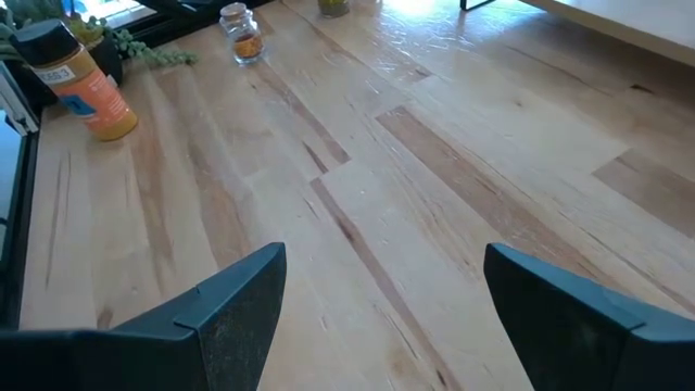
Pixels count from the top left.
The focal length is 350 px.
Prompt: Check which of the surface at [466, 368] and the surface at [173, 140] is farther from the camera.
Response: the surface at [173, 140]

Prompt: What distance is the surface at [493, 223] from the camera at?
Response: Maybe 24.4 centimeters.

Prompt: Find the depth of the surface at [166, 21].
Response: It's 52.8 centimeters away.

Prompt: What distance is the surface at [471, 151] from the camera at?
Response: Somewhere near 28.9 centimeters.

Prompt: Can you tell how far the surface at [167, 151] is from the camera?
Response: I'd say 35.2 centimeters.

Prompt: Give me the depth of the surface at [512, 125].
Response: It's roughly 30.1 centimeters from the lens.

